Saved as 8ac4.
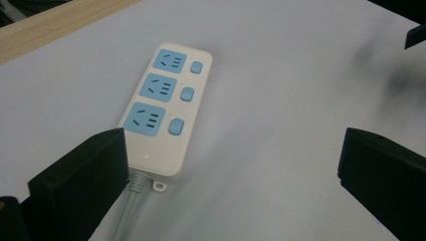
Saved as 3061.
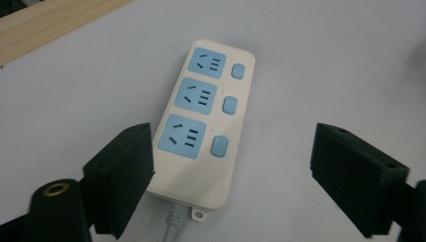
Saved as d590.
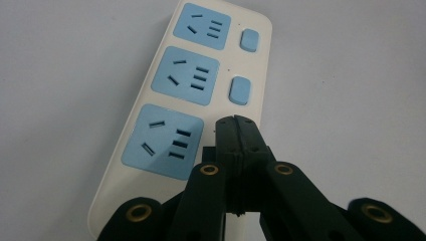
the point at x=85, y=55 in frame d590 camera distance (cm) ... 15.4
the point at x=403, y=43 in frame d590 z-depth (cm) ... 23.4
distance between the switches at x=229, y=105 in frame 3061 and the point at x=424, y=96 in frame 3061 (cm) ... 27.7
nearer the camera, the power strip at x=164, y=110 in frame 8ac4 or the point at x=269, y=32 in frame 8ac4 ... power strip at x=164, y=110 in frame 8ac4
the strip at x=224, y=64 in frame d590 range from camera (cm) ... 13.8
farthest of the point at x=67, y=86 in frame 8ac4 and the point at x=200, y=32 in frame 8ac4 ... point at x=200, y=32 in frame 8ac4
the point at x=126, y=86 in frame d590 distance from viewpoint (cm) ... 15.1
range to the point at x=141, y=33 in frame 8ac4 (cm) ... 32.2
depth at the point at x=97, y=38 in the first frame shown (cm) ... 30.6
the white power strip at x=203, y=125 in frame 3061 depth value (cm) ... 19.3
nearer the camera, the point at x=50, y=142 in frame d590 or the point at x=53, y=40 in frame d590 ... point at x=50, y=142 in frame d590
